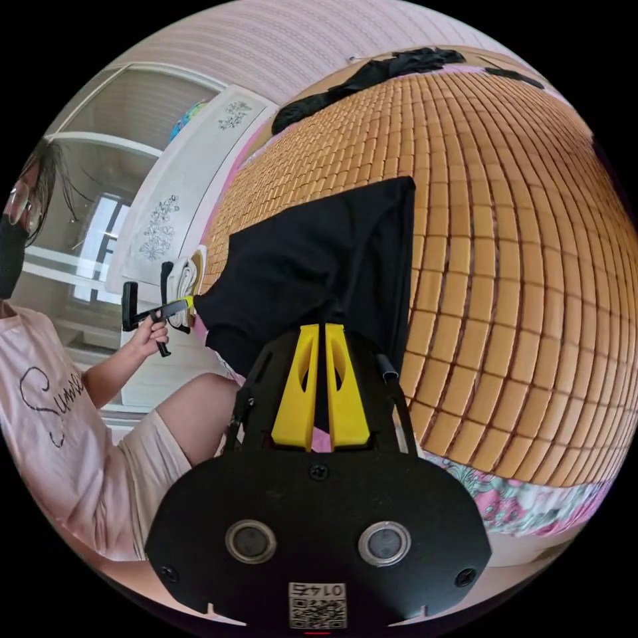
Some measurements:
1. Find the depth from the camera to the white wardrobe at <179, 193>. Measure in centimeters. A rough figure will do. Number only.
72
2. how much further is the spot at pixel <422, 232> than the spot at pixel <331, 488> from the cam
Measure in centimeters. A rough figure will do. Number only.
12
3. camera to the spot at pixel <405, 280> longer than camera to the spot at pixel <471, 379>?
Yes.
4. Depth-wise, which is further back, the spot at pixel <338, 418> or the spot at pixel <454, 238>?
spot at pixel <454, 238>
